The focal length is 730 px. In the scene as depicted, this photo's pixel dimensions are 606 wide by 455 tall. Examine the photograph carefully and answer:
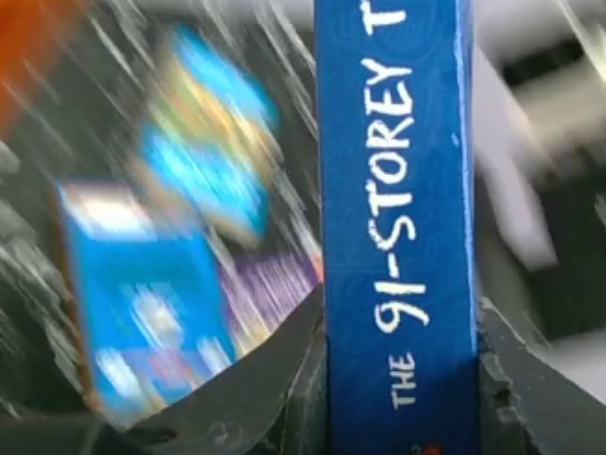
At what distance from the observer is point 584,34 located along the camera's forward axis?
11.96 inches

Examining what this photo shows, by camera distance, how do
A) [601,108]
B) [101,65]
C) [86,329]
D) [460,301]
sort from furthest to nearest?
1. [101,65]
2. [86,329]
3. [601,108]
4. [460,301]

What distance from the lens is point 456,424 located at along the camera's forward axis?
0.105m

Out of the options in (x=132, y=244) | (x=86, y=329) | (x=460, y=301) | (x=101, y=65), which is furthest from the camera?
(x=101, y=65)

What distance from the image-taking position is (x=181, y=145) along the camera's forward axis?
2.608 ft

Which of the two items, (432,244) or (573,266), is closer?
(432,244)

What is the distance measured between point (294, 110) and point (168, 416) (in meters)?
0.890

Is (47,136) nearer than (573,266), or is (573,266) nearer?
(573,266)

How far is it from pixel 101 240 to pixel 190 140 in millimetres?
172

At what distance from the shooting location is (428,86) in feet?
0.340

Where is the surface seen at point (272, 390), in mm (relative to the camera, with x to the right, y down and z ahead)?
(-3, 20, 90)

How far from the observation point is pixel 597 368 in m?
0.921

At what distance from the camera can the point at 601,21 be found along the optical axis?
0.301 metres

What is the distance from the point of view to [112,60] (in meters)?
0.809

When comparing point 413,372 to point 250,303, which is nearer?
point 413,372

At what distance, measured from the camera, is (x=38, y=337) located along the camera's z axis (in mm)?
629

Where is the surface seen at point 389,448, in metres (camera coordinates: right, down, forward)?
(0.013, 0.033, 0.107)

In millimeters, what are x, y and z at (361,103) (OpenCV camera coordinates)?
(9, -18, 106)

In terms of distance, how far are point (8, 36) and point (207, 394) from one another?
1.340 ft

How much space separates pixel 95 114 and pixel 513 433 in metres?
0.741

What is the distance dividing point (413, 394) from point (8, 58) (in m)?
0.417

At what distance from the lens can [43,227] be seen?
2.217ft
